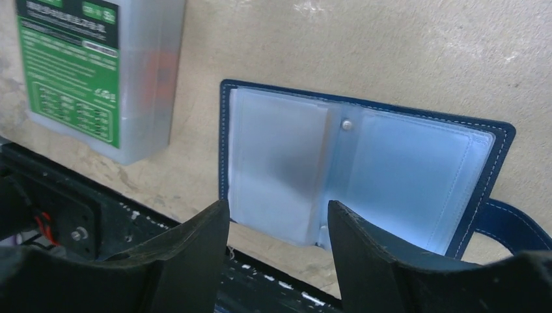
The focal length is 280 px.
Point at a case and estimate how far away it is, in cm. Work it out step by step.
Position in the image: (71, 72)
Edge pixels: (25, 82), (176, 82)
Span in pixels = 176 - 25 = 151 px
Actual span ≈ 9.3 cm
Distance from the camera = focal length * actual span / span in pixels = 280 * 9.3 / 151 = 17.2 cm
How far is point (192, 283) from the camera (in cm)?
8.6
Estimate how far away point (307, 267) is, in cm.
20.9
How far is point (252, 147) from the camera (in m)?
0.180
